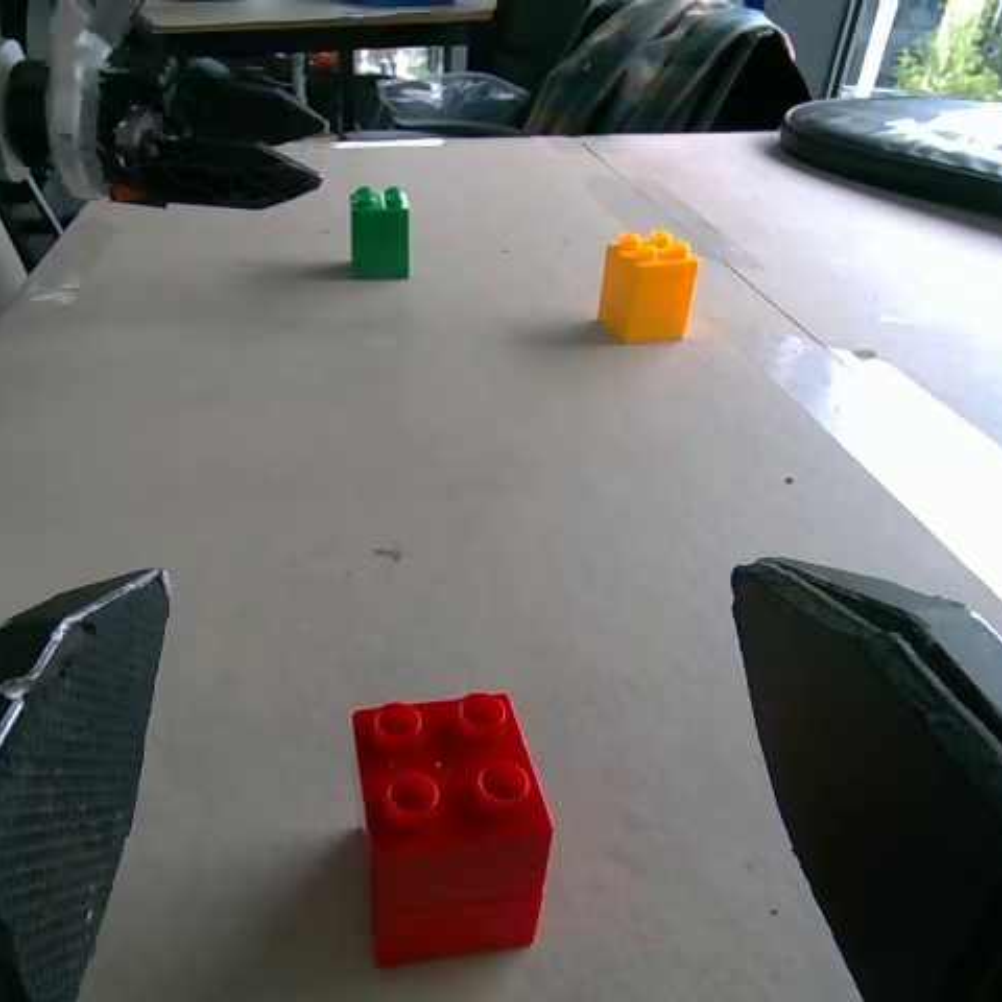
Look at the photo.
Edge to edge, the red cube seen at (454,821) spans 31 mm.
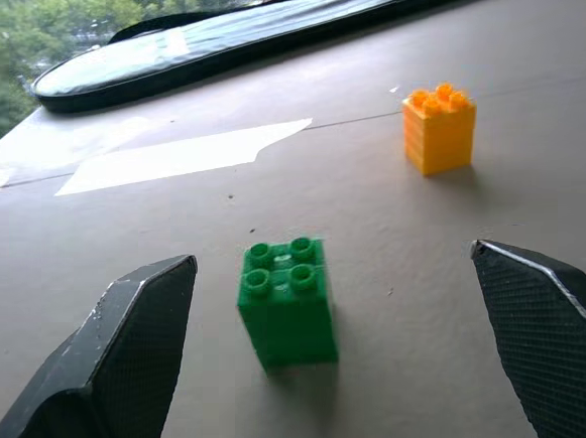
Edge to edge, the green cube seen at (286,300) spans 29 mm.
